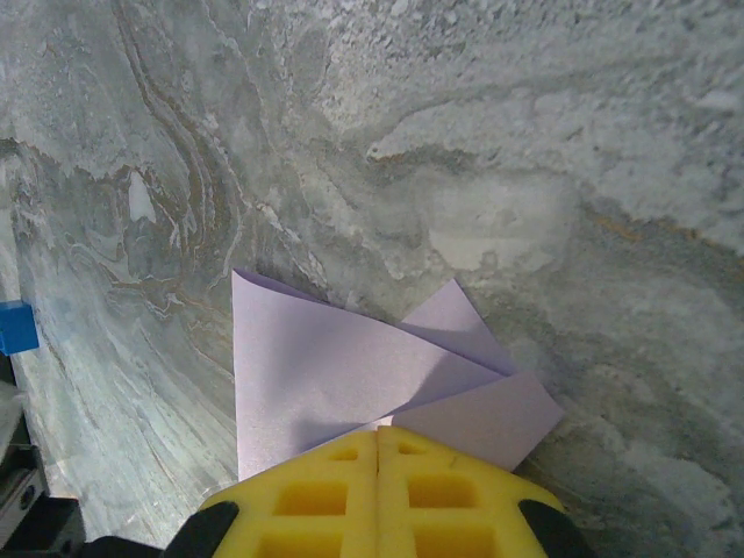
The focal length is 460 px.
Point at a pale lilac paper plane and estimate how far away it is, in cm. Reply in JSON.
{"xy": [321, 369], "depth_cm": 10.4}
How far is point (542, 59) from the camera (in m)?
0.06
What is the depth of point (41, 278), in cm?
28.1
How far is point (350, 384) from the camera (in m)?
0.10
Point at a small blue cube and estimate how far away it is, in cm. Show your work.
Position in the image: (19, 336)
Edge pixels: (19, 300), (19, 351)
Span in the image = 351 - 300 = 51 px
Actual span: about 3.7 cm
Depth = focal length * actual span / span in the image = 460 * 3.7 / 51 = 33.4 cm
